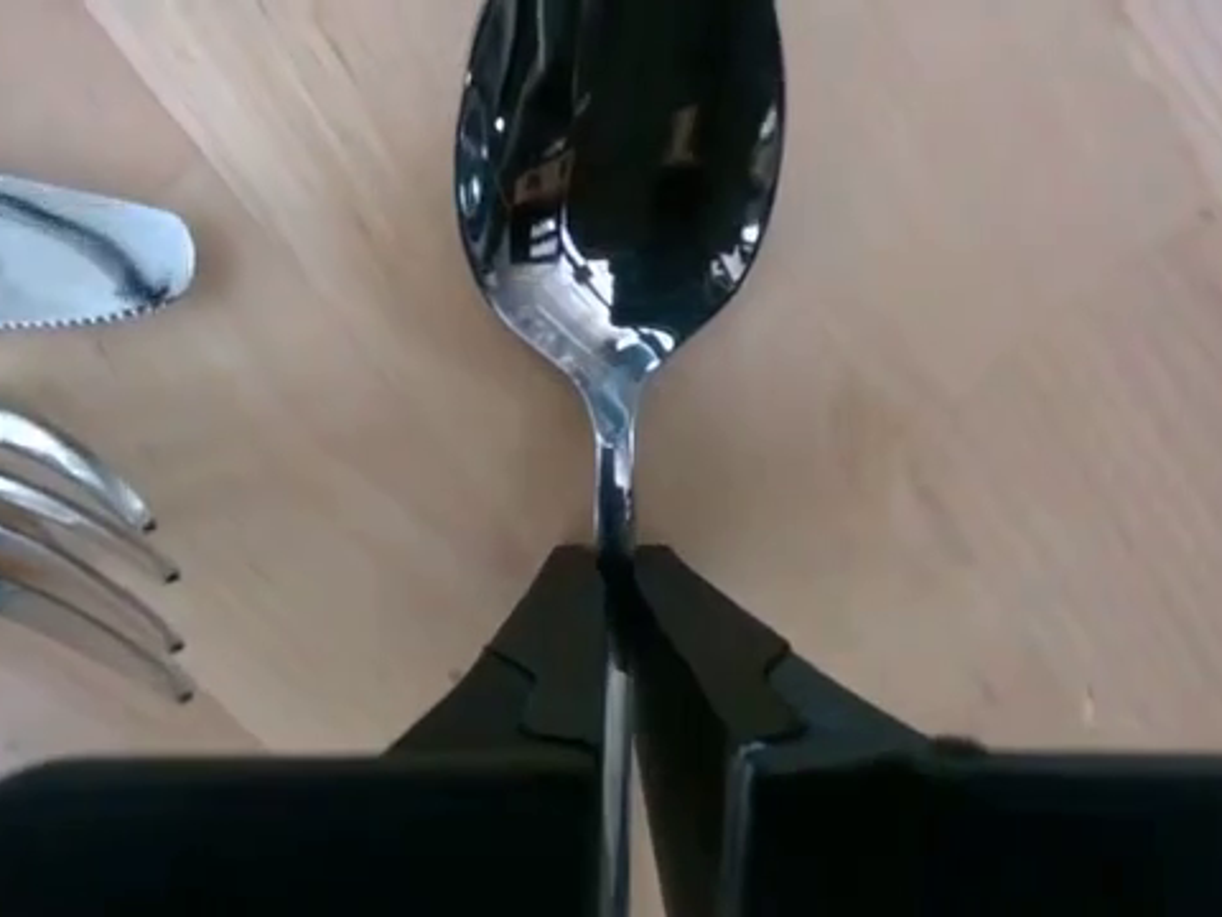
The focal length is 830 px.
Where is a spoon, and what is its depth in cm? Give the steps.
Position in the image: (625, 100)
Opposite edges: (479, 285), (739, 285)
Size in the image = 739 − 479 = 260 px
Actual size ≈ 2.9 cm
Depth = focal length × actual size / size in the image = 830 × 2.9 / 260 = 9.3 cm
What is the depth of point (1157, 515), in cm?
11.2
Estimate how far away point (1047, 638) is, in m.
0.115
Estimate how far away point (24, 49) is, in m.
0.093
